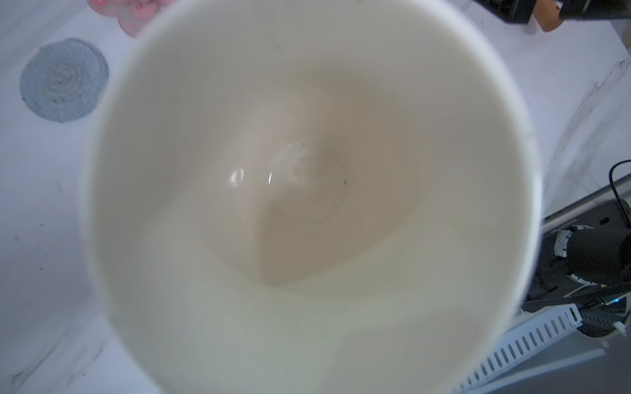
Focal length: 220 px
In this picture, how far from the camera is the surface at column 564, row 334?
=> 28.6 cm from the camera.
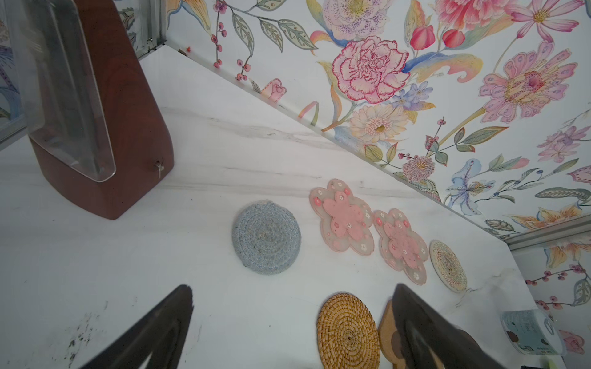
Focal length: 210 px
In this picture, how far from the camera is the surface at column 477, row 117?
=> 47.7 cm from the camera.
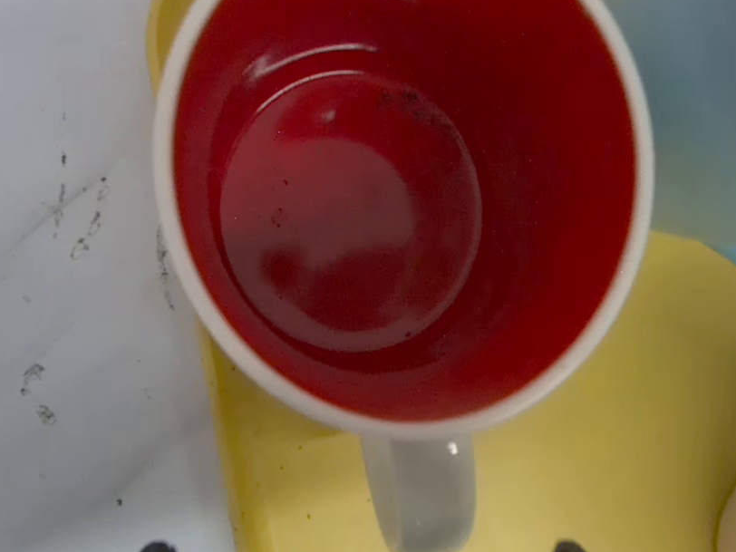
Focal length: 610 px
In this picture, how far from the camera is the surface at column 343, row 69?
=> 16.1 cm from the camera.
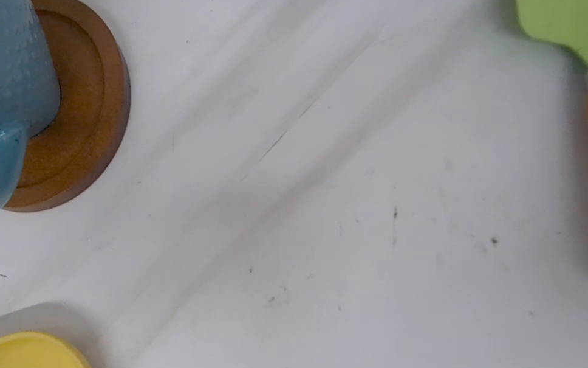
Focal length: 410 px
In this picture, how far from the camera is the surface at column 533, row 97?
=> 21.3 cm from the camera.
